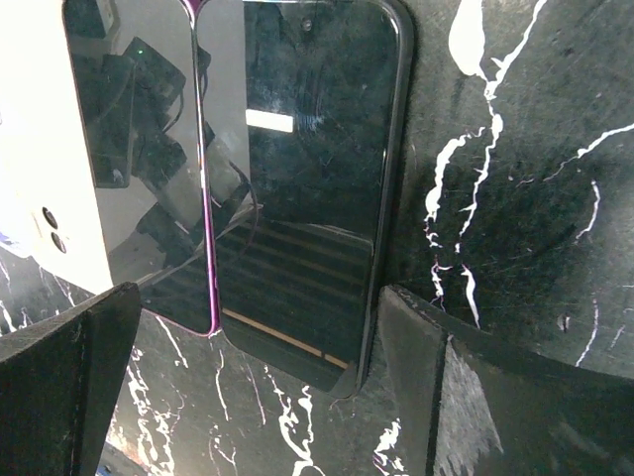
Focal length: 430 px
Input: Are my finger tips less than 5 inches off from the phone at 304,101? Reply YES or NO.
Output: YES
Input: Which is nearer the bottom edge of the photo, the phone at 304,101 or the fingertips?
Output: the fingertips
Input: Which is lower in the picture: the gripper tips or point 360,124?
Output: the gripper tips
